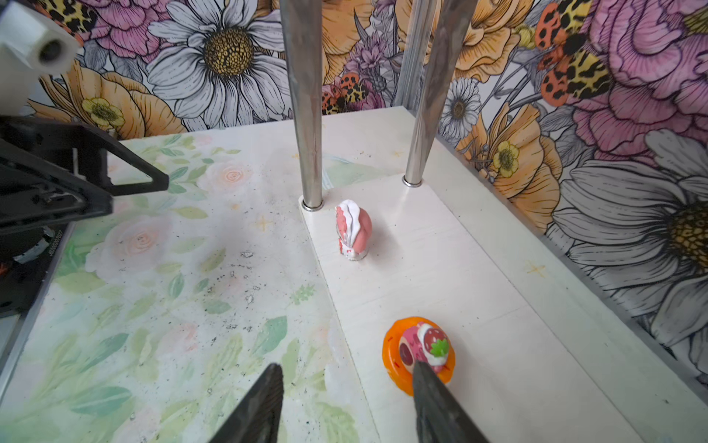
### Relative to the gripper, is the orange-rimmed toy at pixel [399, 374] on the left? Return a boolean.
false

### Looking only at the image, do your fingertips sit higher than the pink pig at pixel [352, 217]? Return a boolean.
False.

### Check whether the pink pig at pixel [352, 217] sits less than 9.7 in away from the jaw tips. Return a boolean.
true

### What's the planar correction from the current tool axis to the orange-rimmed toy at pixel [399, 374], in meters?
The gripper should go 0.042 m right and 0.086 m down.

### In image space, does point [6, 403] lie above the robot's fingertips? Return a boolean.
False.

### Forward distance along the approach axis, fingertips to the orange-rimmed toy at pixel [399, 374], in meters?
Around 0.062 m forward.

